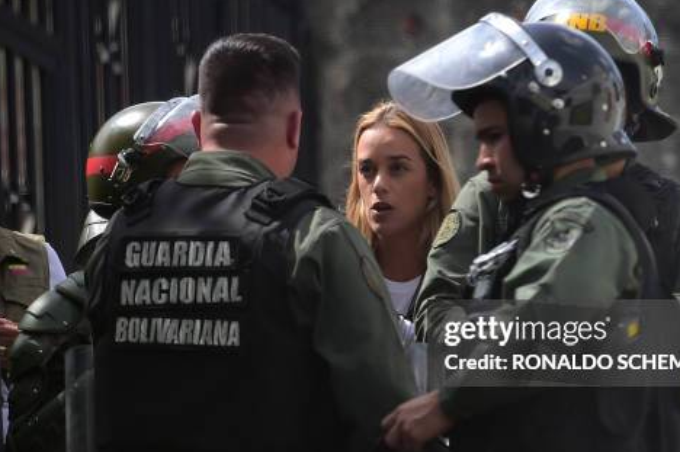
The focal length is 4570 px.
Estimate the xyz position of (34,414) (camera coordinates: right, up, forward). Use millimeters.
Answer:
(-664, -410, 9929)

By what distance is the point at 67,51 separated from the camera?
1943 centimetres

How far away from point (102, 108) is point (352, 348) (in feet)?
40.0

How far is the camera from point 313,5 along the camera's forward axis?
1044 inches

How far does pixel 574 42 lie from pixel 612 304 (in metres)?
0.63

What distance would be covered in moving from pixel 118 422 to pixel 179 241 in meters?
0.39

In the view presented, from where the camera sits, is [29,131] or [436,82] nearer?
[436,82]

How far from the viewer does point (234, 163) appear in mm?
8532

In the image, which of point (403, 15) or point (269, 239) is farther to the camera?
point (403, 15)

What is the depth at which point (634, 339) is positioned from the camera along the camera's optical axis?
8.26 meters

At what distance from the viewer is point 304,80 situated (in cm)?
2604

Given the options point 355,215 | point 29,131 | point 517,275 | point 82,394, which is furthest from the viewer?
point 29,131

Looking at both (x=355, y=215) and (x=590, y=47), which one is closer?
(x=590, y=47)

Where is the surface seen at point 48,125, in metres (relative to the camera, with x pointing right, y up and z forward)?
(-1.21, 0.42, 18.93)

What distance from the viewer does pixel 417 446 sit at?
8170 mm

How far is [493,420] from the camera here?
815 centimetres

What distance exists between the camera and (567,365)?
26.7ft

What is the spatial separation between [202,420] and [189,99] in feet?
9.04

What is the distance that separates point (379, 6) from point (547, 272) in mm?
18446

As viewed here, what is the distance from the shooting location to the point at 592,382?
26.6ft

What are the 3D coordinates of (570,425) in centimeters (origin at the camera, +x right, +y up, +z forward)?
(40, -35, 802)

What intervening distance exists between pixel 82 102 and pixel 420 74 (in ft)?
37.2

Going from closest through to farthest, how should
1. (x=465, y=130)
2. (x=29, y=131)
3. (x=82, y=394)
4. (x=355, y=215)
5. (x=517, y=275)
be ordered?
(x=517, y=275), (x=82, y=394), (x=355, y=215), (x=29, y=131), (x=465, y=130)
